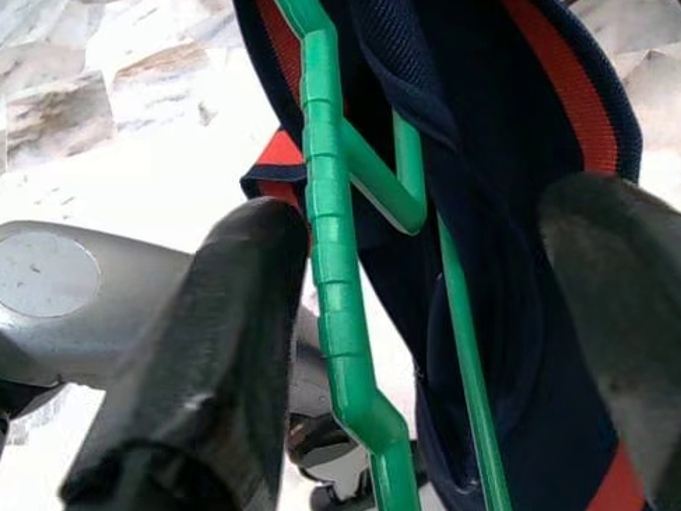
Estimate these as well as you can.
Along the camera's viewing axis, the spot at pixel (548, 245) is 4 inches out.
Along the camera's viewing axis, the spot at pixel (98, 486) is 3 inches out.
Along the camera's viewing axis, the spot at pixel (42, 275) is 11 inches out.
